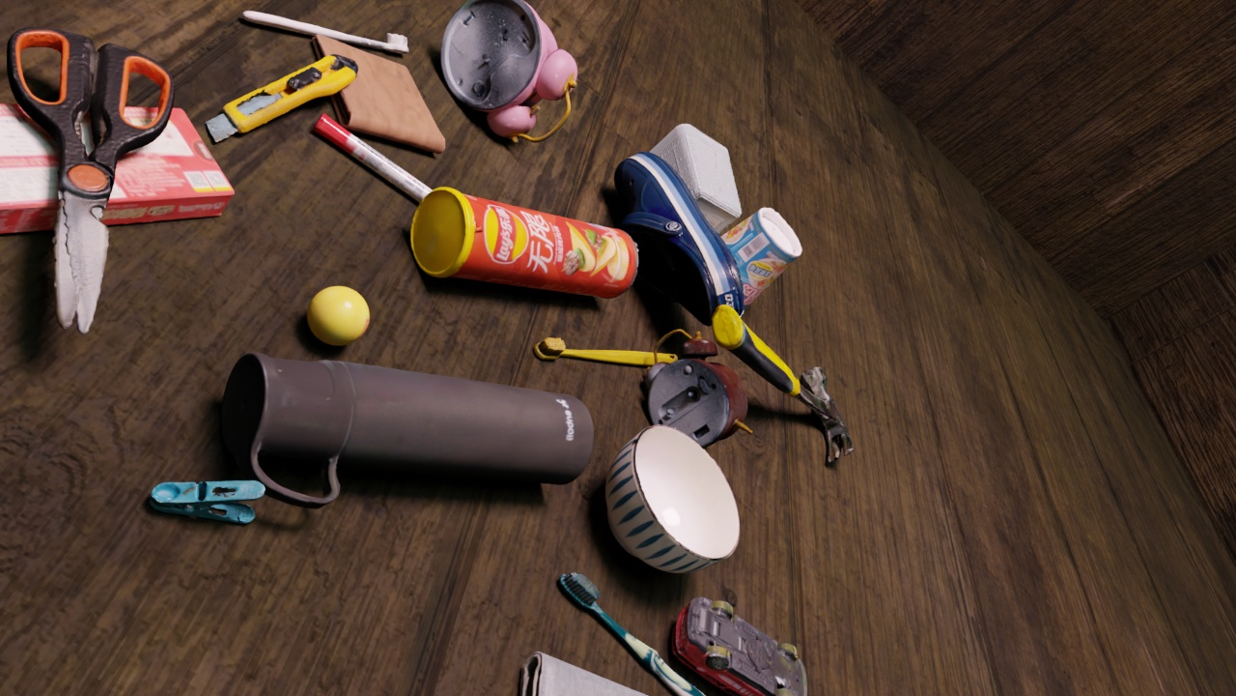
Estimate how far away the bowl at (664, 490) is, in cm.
69.7
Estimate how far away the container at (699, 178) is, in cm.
108.0
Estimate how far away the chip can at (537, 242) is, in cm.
78.0
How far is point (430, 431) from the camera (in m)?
0.54
